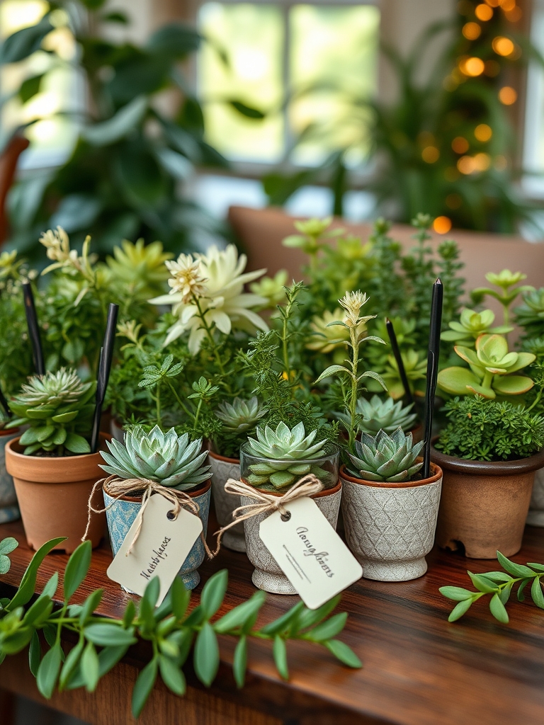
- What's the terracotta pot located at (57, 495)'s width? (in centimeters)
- 7 cm
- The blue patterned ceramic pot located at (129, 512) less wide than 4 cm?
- No
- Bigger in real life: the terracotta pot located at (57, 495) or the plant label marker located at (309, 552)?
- The terracotta pot
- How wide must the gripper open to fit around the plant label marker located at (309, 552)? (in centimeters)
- 5 cm
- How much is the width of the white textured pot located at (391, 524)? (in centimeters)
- 7 cm
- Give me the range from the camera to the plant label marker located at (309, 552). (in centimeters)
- 77 cm
